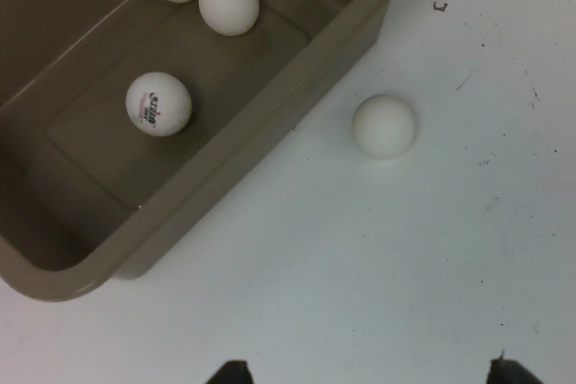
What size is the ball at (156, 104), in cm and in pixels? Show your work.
Real span ≈ 4.0 cm
Opposite edges: (126, 104), (191, 104)
Span in pixels = 191 - 126 = 65 px
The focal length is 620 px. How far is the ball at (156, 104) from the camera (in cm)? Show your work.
Depth = focal length × real span / span in pixels = 620 × 4.0 / 65 = 38.2 cm
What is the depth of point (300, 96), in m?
0.375
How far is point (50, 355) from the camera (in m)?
0.379
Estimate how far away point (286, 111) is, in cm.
37.2
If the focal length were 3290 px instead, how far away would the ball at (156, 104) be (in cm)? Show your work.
Depth = focal length × real span / span in pixels = 3290 × 4.0 / 65 = 202.5 cm
